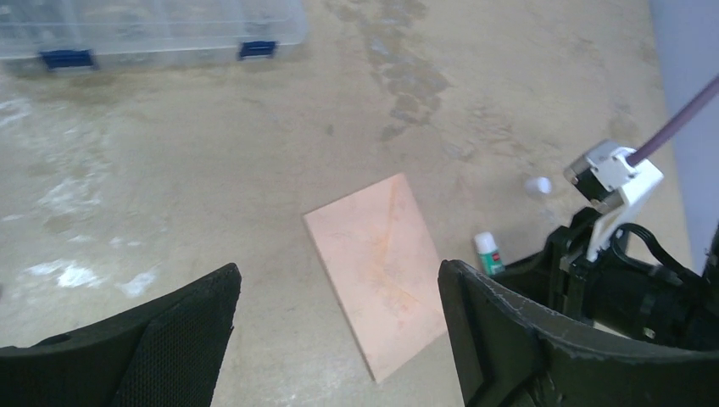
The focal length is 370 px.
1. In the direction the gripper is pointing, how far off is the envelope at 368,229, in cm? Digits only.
12.7
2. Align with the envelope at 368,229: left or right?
right
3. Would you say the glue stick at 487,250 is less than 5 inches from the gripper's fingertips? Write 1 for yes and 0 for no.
0
